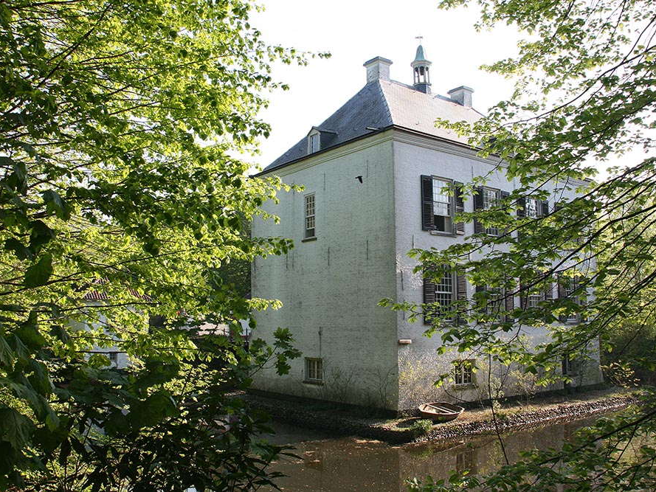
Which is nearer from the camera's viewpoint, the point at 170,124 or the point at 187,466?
the point at 187,466

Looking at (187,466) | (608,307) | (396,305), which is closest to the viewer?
(187,466)

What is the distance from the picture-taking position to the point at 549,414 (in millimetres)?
16659

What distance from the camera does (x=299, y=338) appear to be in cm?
1874

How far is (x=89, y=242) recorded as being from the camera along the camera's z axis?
5609 millimetres

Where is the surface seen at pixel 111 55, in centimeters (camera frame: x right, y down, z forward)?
(-186, -164, 475)

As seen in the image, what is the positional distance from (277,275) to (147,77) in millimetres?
15434

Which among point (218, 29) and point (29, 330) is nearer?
point (29, 330)

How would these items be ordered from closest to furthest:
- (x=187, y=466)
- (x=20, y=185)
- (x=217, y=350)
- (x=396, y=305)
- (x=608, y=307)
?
(x=20, y=185) → (x=187, y=466) → (x=217, y=350) → (x=608, y=307) → (x=396, y=305)

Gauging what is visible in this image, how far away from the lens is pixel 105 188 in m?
3.88

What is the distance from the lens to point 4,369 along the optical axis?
2439 millimetres

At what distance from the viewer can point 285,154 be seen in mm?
21710

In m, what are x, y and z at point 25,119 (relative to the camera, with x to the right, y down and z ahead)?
(-1.58, -0.66, 2.87)

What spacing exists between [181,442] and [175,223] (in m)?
2.41

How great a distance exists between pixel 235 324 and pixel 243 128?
2.27 meters

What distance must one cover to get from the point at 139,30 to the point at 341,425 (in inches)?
483

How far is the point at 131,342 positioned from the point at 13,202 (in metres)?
3.40

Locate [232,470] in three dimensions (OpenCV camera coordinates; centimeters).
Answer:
(-44, 104, 257)

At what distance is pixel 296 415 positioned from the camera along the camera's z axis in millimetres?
16221

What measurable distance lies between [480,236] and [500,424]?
1052 centimetres

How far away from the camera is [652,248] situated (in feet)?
18.5

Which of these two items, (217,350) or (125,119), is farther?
(125,119)

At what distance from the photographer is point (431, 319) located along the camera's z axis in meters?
5.01
